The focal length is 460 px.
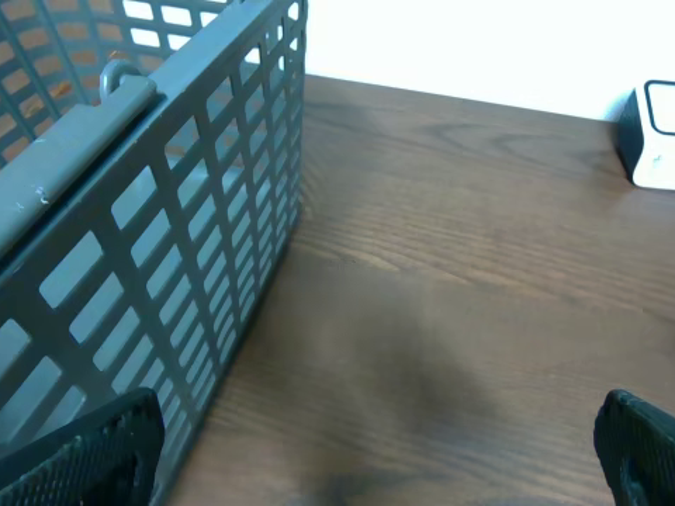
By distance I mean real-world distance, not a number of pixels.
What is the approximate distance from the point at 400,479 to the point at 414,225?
0.257 metres

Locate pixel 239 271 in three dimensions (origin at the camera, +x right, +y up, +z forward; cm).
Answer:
(-6.7, -1.3, 32.6)

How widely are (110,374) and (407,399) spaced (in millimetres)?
239

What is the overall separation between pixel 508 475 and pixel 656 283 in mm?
263

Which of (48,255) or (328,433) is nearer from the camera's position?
(48,255)

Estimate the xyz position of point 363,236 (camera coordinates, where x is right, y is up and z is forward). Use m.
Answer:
(0.028, 0.017, 0.480)

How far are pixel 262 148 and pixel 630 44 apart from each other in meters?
0.528

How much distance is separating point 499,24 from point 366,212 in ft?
1.047

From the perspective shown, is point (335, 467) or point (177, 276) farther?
point (335, 467)

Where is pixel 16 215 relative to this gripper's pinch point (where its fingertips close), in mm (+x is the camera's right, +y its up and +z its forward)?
(-82, 43, 17)

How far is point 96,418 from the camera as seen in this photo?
84 mm

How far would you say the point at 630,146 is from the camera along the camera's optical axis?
1.761ft

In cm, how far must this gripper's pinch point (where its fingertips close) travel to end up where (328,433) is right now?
27.6

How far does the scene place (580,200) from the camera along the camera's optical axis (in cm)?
51.4

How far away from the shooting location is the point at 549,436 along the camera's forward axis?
1.129 ft

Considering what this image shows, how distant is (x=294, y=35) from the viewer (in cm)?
30.0

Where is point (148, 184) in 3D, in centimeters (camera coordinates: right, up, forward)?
(-7.4, 2.7, 18.7)

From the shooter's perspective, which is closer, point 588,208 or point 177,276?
point 177,276

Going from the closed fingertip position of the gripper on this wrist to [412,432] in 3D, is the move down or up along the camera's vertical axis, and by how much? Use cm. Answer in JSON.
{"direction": "down", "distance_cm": 10.5}

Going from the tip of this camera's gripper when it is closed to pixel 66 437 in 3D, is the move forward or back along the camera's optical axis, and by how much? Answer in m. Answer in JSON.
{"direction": "back", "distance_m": 0.018}

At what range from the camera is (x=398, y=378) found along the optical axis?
37.8 cm

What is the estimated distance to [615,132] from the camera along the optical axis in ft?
1.975

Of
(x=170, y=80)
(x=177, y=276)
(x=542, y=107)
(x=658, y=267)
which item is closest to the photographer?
(x=170, y=80)

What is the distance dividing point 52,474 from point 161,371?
183 mm

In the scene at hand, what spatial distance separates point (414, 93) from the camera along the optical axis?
0.665 meters

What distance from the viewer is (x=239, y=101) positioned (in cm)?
24.3

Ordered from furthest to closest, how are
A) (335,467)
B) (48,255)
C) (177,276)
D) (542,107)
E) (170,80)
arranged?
(542,107) → (335,467) → (177,276) → (170,80) → (48,255)
